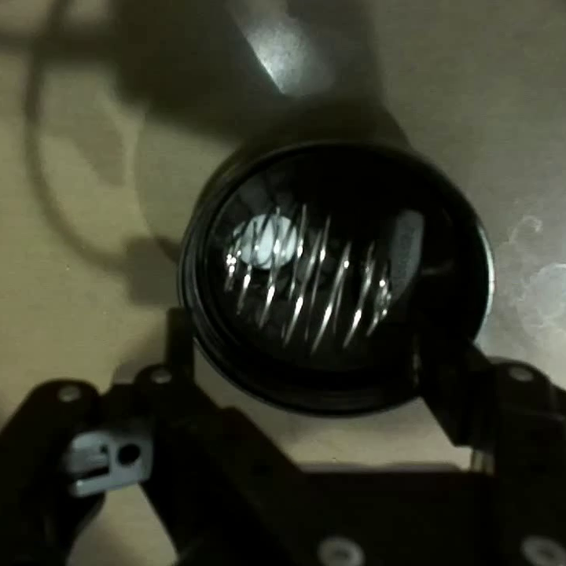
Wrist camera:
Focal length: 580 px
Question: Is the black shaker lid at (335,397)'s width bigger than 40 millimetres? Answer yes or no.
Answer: Yes.

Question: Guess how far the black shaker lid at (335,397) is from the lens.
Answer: Its depth is about 19.9 centimetres.

